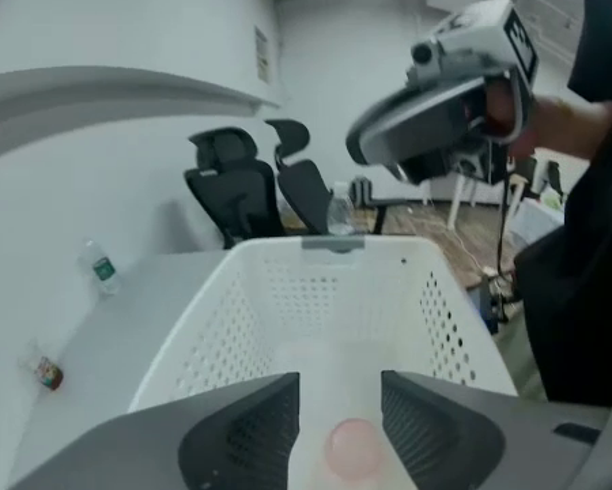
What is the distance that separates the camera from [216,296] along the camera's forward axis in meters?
0.218

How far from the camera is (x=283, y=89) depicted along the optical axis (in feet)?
7.871

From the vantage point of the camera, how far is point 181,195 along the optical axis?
108.1 centimetres

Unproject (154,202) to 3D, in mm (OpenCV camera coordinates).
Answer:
(-716, -217, 890)

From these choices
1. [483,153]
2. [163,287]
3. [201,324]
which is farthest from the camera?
[163,287]

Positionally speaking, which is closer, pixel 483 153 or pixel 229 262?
pixel 483 153

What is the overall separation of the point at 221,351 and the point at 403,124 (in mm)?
263

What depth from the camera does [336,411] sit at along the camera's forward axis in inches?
9.70

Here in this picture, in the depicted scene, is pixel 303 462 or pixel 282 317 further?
pixel 282 317

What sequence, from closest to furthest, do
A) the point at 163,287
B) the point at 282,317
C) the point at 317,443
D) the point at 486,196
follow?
the point at 317,443
the point at 282,317
the point at 163,287
the point at 486,196

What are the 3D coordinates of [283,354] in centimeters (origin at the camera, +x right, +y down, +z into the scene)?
(-4.5, 19.7, 34.2)

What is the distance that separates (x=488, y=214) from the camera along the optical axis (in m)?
2.558

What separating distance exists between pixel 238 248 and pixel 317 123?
281.1cm

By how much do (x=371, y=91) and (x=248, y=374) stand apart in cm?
307.6

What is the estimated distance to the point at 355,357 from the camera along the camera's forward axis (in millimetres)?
320

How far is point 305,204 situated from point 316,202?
0.127 metres

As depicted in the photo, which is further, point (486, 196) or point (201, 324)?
point (486, 196)

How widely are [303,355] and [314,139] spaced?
2839mm

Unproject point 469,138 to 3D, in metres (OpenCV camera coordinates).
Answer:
(0.134, -0.097, 0.136)

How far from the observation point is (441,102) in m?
0.099

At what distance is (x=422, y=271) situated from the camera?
0.241 m

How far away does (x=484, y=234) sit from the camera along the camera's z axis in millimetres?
2080

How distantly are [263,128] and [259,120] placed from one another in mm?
111
